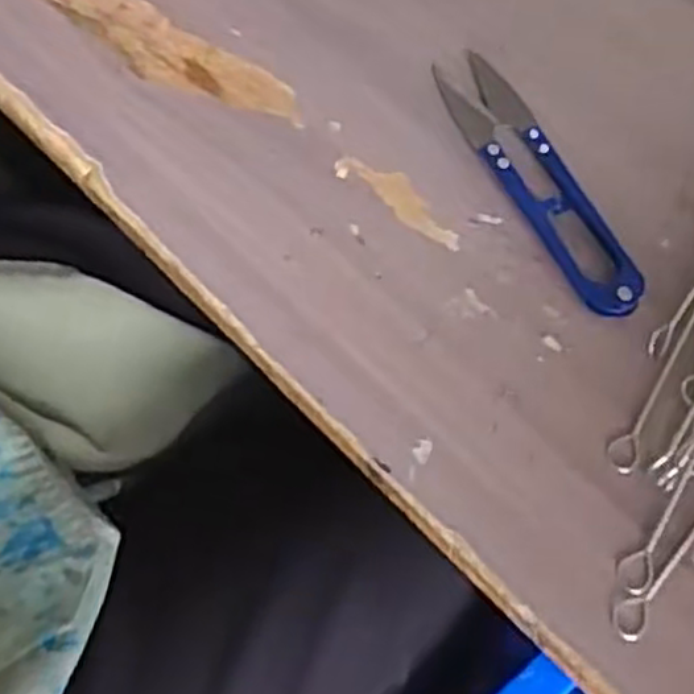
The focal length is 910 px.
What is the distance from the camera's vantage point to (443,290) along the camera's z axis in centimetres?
30.7

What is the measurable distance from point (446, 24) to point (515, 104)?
0.050 metres

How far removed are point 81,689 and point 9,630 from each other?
0.183 feet

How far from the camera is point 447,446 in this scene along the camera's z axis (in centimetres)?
28.5

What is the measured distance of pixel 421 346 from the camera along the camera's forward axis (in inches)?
11.77

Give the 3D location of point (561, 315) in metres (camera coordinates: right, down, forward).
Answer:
(0.071, -0.010, 0.300)

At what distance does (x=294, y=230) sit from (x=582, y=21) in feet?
0.480

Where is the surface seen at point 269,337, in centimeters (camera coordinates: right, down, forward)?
(-2.4, -0.4, 30.0)

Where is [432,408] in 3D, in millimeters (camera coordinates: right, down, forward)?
(27, 18, 290)

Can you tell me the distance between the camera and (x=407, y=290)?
1.009 feet

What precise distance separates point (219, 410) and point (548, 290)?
0.215 meters

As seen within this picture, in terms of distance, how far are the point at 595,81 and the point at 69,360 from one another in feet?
0.857

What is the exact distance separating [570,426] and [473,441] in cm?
3.1

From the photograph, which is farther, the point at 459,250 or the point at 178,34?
the point at 178,34

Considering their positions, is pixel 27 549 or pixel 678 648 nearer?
pixel 678 648

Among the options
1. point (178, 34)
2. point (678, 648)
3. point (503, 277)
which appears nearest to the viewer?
point (678, 648)

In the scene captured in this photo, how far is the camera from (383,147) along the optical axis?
1.078ft

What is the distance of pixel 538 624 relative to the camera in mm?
266

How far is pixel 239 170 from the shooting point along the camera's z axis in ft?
1.068

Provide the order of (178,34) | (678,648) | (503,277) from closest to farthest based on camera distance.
1. (678,648)
2. (503,277)
3. (178,34)

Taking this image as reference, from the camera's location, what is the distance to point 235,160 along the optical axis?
327 mm

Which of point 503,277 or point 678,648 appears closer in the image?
point 678,648

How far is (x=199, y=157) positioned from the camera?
32.7 centimetres
